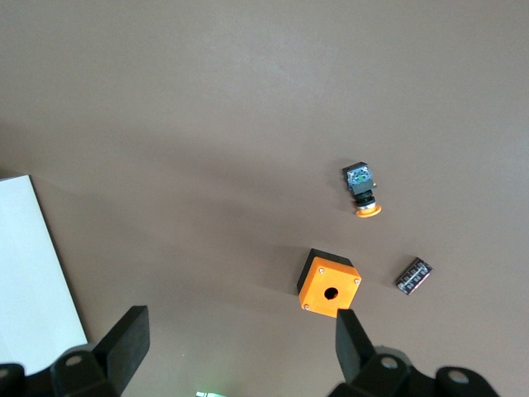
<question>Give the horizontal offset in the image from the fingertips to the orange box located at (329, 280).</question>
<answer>4.3 inches right</answer>
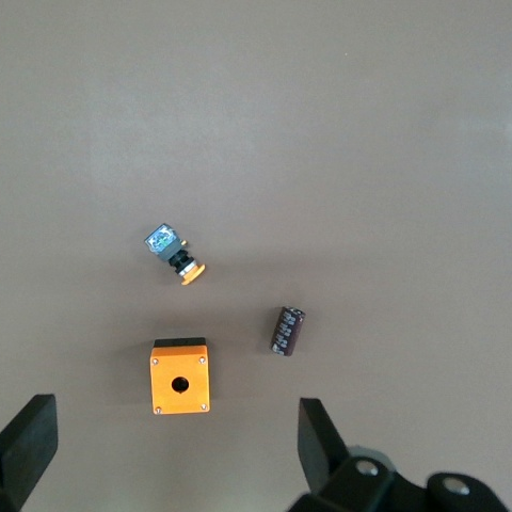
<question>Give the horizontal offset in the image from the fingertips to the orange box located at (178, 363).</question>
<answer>0.9 inches left</answer>
